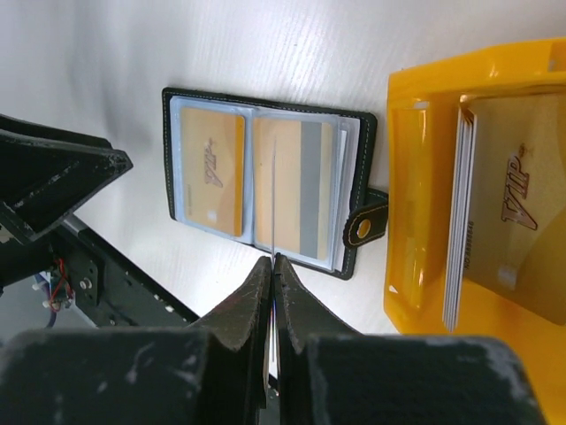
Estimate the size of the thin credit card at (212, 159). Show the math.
Real size ~ 8.4 cm
Edge pixels: (212, 111), (212, 227)
Size in pixels = 227 - 111 = 116 px
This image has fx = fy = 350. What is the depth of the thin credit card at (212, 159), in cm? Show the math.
Depth = focal length * real size / size in pixels = 350 * 8.4 / 116 = 25.3 cm
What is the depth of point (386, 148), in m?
0.19
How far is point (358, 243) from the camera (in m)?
0.18
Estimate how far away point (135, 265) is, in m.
0.35
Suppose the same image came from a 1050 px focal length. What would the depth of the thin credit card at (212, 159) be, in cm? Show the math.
Depth = focal length * real size / size in pixels = 1050 * 8.4 / 116 = 76.0 cm
